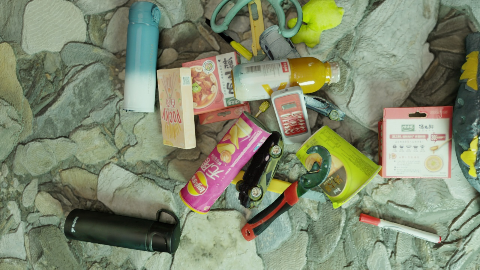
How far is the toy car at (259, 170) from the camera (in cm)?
65.9
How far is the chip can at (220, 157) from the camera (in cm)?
66.8
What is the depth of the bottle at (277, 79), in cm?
61.6
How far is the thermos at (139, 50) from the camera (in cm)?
70.4
